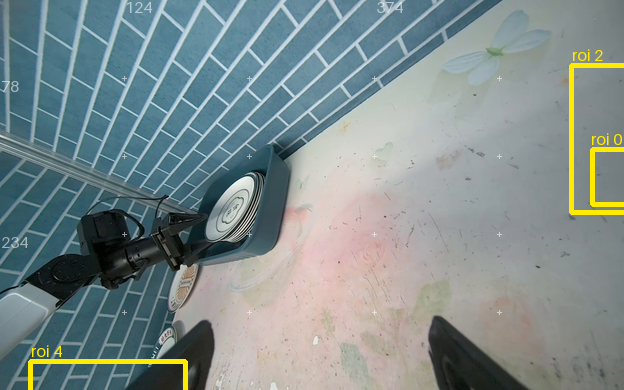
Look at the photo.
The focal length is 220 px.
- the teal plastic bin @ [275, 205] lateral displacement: left: 84 mm
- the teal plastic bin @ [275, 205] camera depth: 467 mm
